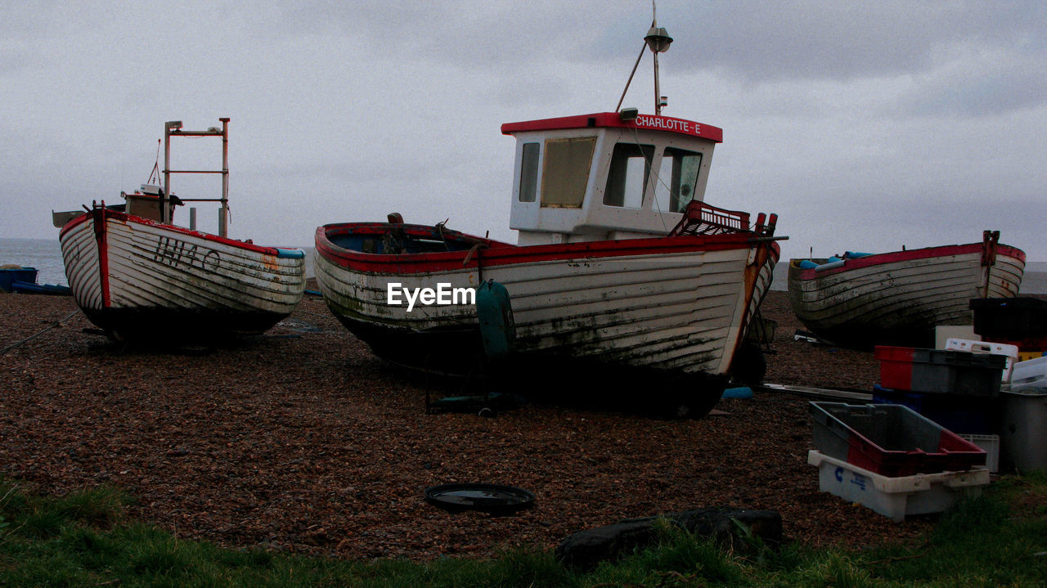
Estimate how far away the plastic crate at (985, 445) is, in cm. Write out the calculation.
Edges: (958, 435), (998, 435)
Physical size ~ 27.6 cm
Apparent size = 998 - 958 = 40 px
Focal length ~ 820 px
Distance = focal length * physical size / apparent size = 820 * 27.6 / 40 = 565.8 cm
